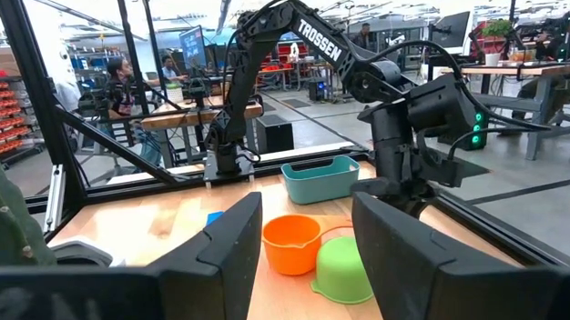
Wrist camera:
Estimate the distance between the camera and point (39,178). I need it in centimetres. Number only.
Answer:
317
Quick sanity check: point (226,111) more than 40 centimetres out from the camera? Answer yes or no.
Answer:
yes
Is point (266,194) further away from the camera than point (551,70)? Answer yes or no.
Answer:
no
